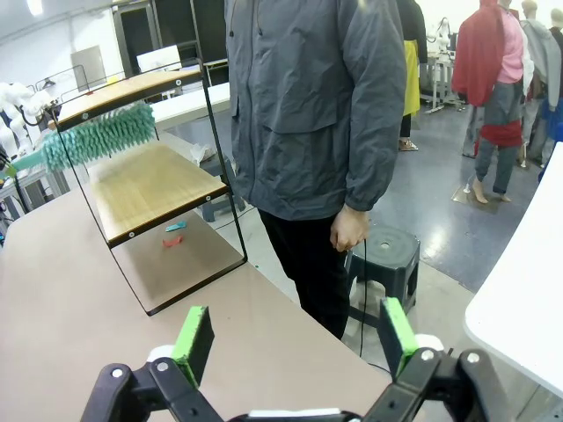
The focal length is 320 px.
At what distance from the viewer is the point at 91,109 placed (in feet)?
1.048

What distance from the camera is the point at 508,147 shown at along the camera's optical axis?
1777 mm

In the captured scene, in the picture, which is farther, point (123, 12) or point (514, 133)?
point (123, 12)

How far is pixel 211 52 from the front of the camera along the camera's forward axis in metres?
6.236

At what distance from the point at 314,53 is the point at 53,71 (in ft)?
19.754

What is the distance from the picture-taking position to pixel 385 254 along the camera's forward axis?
4.048 ft

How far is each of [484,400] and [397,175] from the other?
105.91 inches

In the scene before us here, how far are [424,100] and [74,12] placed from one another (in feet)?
20.931

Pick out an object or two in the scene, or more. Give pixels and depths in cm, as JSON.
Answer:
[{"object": "dark stool", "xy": [388, 256], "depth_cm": 122.6}, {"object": "shelf", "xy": [144, 185], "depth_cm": 53.9}, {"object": "grey jacket", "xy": [317, 105], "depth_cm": 59.0}]

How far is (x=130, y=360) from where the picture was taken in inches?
16.52

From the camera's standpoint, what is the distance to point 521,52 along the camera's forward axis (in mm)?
1351

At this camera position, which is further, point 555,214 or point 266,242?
point 266,242

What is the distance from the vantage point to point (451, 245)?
1.735m

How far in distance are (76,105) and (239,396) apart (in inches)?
17.27

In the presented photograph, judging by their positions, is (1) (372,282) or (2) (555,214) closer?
(2) (555,214)

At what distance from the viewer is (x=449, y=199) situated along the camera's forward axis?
7.036 ft

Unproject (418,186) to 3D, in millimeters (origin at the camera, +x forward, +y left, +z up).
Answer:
(2345, -1084, 269)

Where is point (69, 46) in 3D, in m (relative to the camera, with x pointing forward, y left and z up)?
(4.190, 3.844, 3.172)
